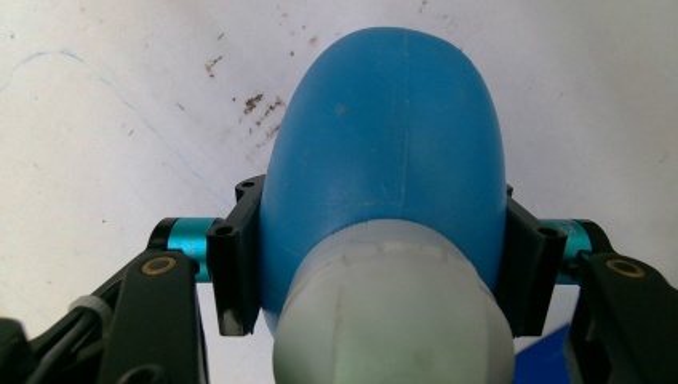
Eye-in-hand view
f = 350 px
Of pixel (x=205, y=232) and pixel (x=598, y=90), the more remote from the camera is pixel (x=598, y=90).
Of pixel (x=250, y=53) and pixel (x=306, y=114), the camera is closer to pixel (x=306, y=114).
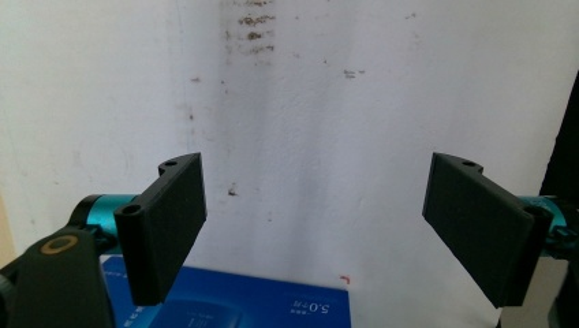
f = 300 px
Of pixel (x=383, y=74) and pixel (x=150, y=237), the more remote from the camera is pixel (x=383, y=74).
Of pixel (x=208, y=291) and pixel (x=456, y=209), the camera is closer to pixel (x=456, y=209).
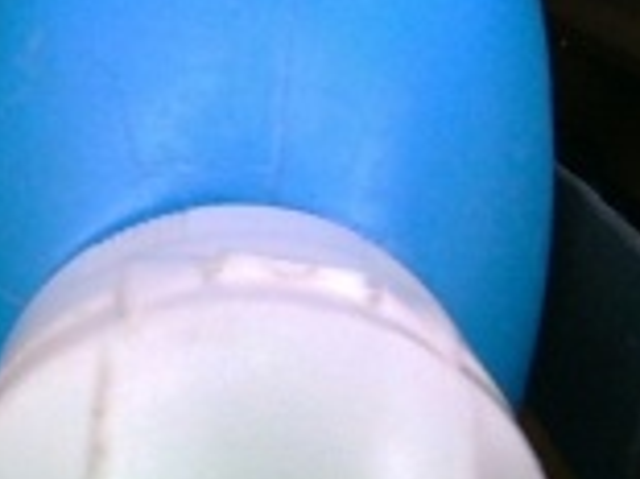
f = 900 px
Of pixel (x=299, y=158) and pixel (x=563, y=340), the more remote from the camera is pixel (x=563, y=340).
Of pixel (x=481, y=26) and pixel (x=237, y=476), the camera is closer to pixel (x=237, y=476).
